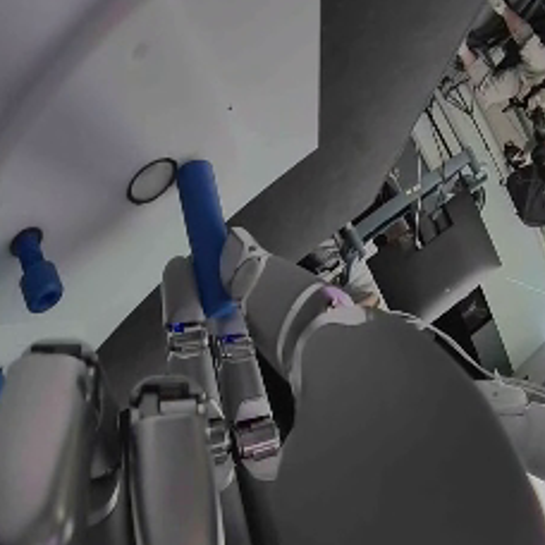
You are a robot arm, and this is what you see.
[request] How much distance separates the camera from pixel x=512, y=419? A rough figure will do. Spell it out.
[reply] Thirty-five centimetres
[request] Report the depth value at the blue peg near x=204, y=223. A rough figure will do. Spell it out.
[reply] Fourteen centimetres
[request] How far back from the lens is pixel x=527, y=213? A rough figure will do. Spell it out.
[reply] Two hundred twenty-four centimetres
[request] Estimate depth: pixel x=92, y=311. A rough figure will do. Spell it out.
[reply] Eighteen centimetres
[request] What's the distance to pixel x=476, y=168 from the camera position? A rough figure will do. Spell it out.
[reply] One hundred twenty centimetres
[request] What's the spatial distance between the blue peg near x=204, y=223 and pixel x=527, y=213? A rough figure will do. Spell it out.
[reply] Three hundred six centimetres
[request] Estimate, in the real 3D scene, the distance from pixel x=92, y=311 to pixel x=199, y=70. A rough figure will do. Spell it out.
[reply] Fourteen centimetres
[request] Farther one, pixel x=68, y=321 or pixel x=472, y=125?
[reply] Pixel x=472, y=125
